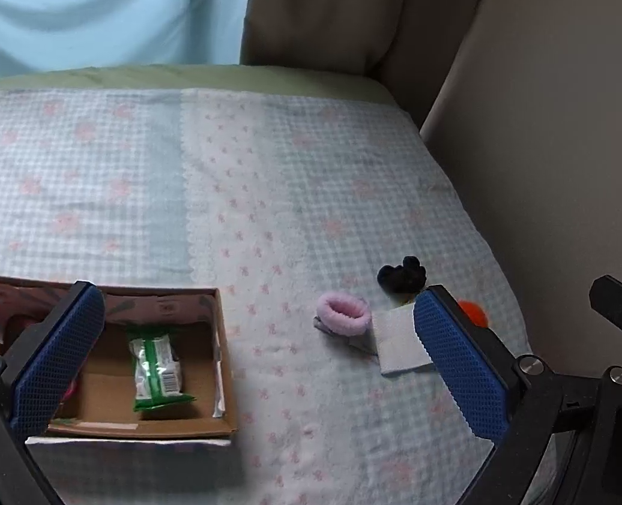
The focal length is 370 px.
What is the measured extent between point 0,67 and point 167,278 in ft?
3.177

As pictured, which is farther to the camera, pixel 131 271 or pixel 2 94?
pixel 2 94

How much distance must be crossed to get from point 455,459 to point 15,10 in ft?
4.597

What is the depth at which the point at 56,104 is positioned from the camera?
58.5 centimetres

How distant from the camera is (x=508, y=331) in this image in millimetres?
579

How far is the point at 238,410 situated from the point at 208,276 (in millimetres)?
197

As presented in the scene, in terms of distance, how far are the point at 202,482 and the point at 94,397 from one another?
167mm

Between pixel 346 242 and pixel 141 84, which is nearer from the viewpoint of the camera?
pixel 346 242

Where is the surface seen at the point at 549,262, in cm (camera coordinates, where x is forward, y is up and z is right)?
(69.2, -4.8, 52.4)

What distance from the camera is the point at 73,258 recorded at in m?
0.465

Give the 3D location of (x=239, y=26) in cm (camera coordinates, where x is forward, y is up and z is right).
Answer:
(89.2, 63.6, -19.1)

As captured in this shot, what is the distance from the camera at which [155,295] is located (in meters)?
0.389

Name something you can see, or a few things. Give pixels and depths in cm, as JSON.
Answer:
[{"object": "box", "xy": [221, 356], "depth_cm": 37.5}]

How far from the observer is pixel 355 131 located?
29.82 inches

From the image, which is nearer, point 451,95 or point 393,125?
point 393,125

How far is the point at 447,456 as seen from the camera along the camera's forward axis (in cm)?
45.0

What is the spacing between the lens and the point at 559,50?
558 millimetres

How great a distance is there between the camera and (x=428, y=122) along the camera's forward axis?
1026 millimetres
